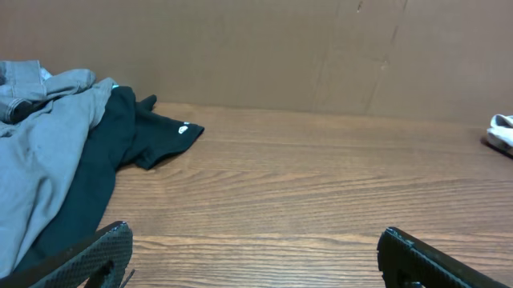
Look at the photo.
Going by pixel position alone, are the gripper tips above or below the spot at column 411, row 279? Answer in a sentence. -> In the photo, the gripper tips are above the spot at column 411, row 279.
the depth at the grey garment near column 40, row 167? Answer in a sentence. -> The estimated depth of the grey garment near column 40, row 167 from the camera is 29.7 cm.
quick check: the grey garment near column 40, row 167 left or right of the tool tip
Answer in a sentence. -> Relative to the end effector, the grey garment near column 40, row 167 falls on the left.
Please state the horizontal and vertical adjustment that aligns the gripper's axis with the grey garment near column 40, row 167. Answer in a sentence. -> The gripper should go 25.0 cm to the left and 8.3 cm down.
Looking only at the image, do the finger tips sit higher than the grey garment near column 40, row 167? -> No.
